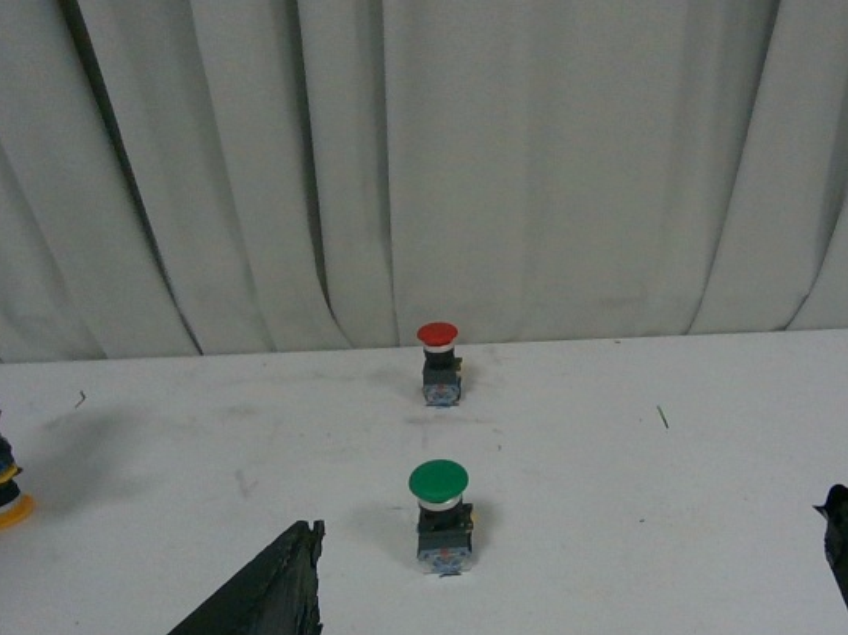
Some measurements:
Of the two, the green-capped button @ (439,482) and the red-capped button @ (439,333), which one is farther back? red-capped button
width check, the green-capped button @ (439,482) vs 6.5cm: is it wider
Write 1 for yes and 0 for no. 0
